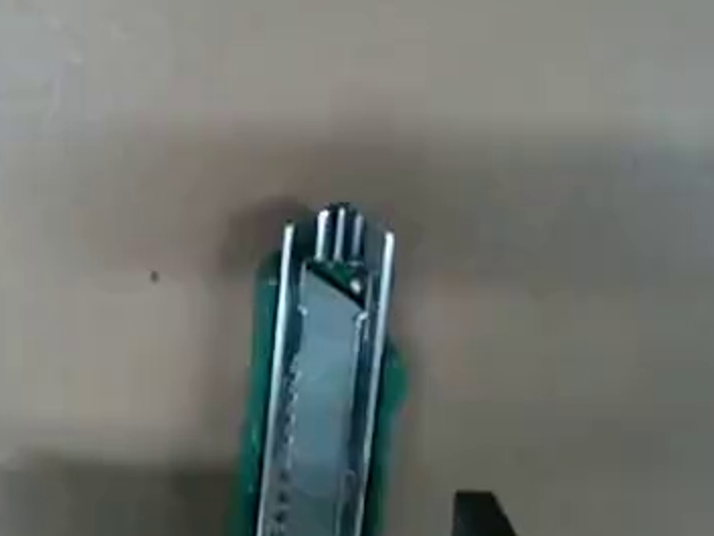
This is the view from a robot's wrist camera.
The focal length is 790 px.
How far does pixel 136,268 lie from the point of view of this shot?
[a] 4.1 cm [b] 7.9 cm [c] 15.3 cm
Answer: [c] 15.3 cm
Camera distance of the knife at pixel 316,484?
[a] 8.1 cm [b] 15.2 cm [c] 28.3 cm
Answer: [b] 15.2 cm
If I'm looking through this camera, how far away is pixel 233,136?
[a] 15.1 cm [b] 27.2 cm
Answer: [a] 15.1 cm
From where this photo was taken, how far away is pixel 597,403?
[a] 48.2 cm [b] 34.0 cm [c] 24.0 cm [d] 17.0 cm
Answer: [d] 17.0 cm
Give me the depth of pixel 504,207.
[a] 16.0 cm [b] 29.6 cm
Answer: [a] 16.0 cm
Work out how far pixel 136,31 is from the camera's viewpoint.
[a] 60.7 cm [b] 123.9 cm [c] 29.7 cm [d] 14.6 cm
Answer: [d] 14.6 cm
